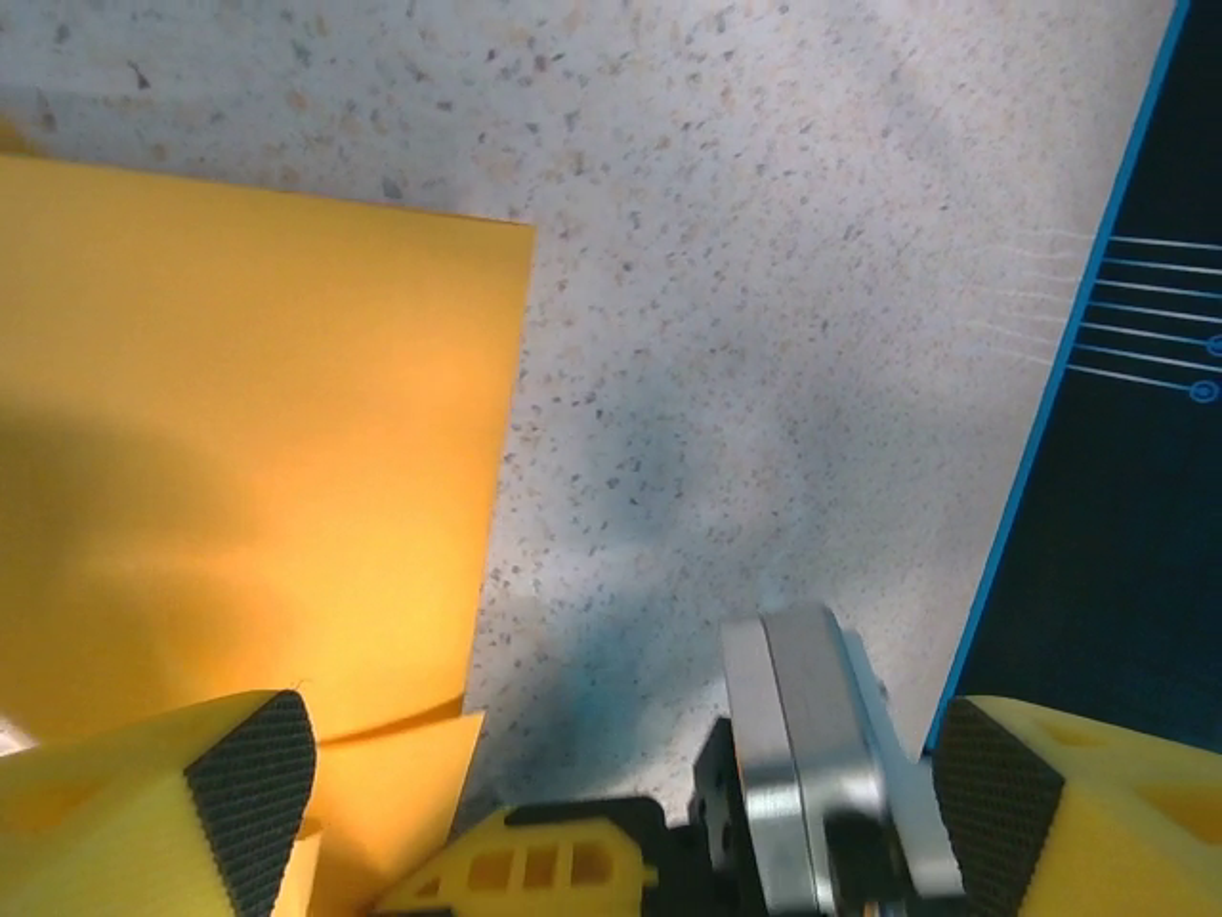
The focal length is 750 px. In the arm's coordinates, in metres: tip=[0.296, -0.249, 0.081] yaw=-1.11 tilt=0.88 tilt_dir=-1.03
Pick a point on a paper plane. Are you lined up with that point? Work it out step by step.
Paper plane: at (230, 440)
Where the gripper would land if it went straight down: (335, 550)
Offset right in the picture: about -0.014 m
Offset up in the picture: about 0.026 m
Picture right, in the arm's axes = (cos(yaw), sin(yaw)) = (cos(-1.11), sin(-1.11)) = (0.445, -0.896)
Picture up, in the arm's axes = (-sin(yaw), cos(yaw)) = (0.896, 0.445)
Move = offset right * picture right + offset up * picture up = -0.014 * (0.445, -0.896) + 0.026 * (0.896, 0.445) = (0.017, 0.024) m
Goal = tip + move = (0.296, -0.249) + (0.017, 0.024) = (0.313, -0.225) m
Length of the move = sqrt(0.017^2 + 0.024^2) = 0.029 m
Lined up (within 0.02 m)? 0.029 >= 0.02, so no
